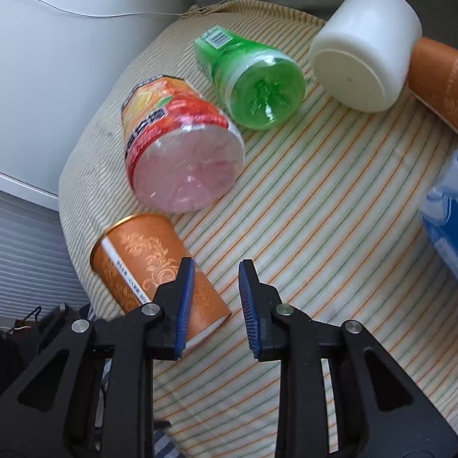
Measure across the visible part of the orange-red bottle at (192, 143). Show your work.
Real span ≈ 7.5 cm
Opposite edges: (125, 148), (243, 140)
Span in pixels = √((243 - 125)² + (148 - 140)²) = 118 px
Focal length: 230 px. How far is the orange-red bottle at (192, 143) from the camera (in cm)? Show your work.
Depth = focal length × real span / span in pixels = 230 × 7.5 / 118 = 14.6 cm
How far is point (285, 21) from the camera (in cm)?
21.3
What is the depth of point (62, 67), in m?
0.342
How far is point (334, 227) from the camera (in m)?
0.132
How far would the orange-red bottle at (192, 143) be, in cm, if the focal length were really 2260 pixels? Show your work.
Depth = focal length × real span / span in pixels = 2260 × 7.5 / 118 = 143.6 cm
